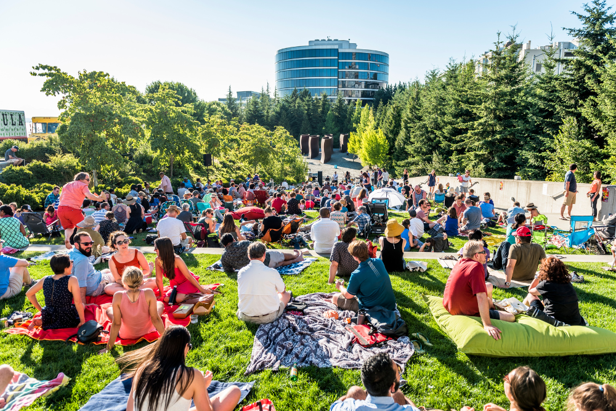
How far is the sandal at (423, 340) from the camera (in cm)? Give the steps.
Edges: (414, 332), (432, 346)
Actual size ≈ 30.1 cm
Size in pixels = √((432 − 414)² + (346 − 332)²) = 23 px
Focal length ≈ 360 px
Distance = focal length × actual size / size in pixels = 360 × 30.1 / 23 = 471.1 cm
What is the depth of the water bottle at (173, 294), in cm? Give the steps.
Edges: (175, 285), (171, 305)
Actual size ≈ 33.3 cm
Size in pixels = √((175 − 171)² + (305 − 285)²) = 20 px
Distance = focal length × actual size / size in pixels = 360 × 33.3 / 20 = 599.4 cm
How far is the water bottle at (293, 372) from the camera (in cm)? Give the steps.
Edges: (295, 363), (292, 381)
Actual size ≈ 21.0 cm
Size in pixels = √((295 − 292)² + (381 − 363)²) = 18 px
Distance = focal length × actual size / size in pixels = 360 × 21.0 / 18 = 420.0 cm
